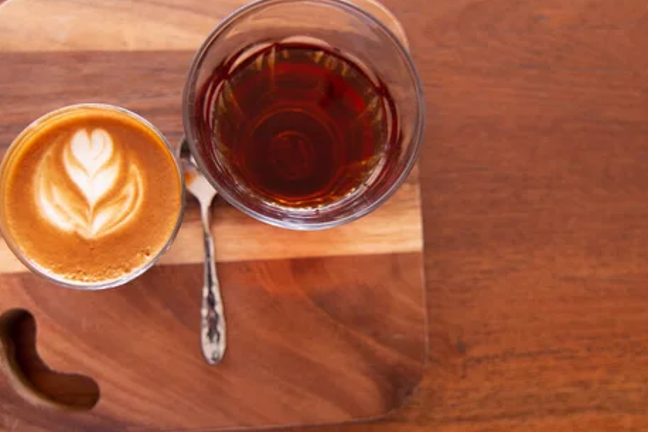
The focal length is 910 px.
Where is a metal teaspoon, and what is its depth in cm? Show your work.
Pixel: (211, 276)
Edges: (183, 138), (220, 361)
Size in pixels = √((220 − 183)² + (361 − 138)²) = 226 px
Actual size ≈ 9.9 cm
Depth = focal length × actual size ÷ size in pixels = 910 × 9.9 ÷ 226 = 39.9 cm
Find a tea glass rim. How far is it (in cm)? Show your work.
Pixel: (347, 9)
Edges: (205, 40), (409, 173)
Size in pixels = √((409 − 205)² + (173 − 40)²) = 244 px
Actual size ≈ 9.4 cm
Depth = focal length × actual size ÷ size in pixels = 910 × 9.4 ÷ 244 = 35.1 cm
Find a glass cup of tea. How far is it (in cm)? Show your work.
Pixel: (304, 109)
Edges: (194, 58), (412, 166)
Size in pixels = √((412 − 194)² + (166 − 58)²) = 243 px
Actual size ≈ 10.0 cm
Depth = focal length × actual size ÷ size in pixels = 910 × 10.0 ÷ 243 = 37.4 cm
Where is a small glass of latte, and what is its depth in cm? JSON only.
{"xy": [89, 196], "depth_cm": 39.0}
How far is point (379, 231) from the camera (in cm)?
40.2
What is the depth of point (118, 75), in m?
0.40
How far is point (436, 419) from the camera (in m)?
0.44
